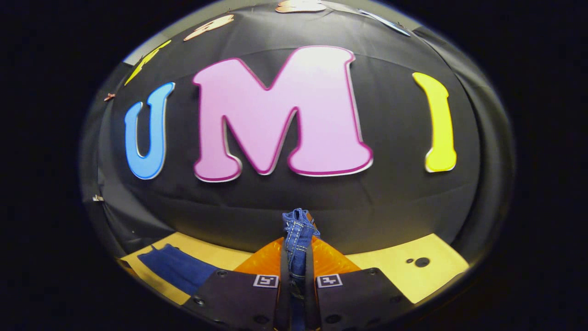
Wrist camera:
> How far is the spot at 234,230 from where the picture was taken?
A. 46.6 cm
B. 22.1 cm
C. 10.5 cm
A. 46.6 cm
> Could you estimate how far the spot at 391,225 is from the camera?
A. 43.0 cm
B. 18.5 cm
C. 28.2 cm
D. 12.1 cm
A. 43.0 cm
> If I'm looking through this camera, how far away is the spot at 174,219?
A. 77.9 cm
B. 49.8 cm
B. 49.8 cm
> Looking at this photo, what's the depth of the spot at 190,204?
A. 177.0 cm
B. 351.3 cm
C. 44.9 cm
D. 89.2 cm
C. 44.9 cm
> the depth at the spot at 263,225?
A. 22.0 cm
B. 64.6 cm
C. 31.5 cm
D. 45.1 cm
D. 45.1 cm
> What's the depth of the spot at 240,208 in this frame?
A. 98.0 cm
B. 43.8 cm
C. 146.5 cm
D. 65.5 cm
B. 43.8 cm
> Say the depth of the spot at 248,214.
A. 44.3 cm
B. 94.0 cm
A. 44.3 cm
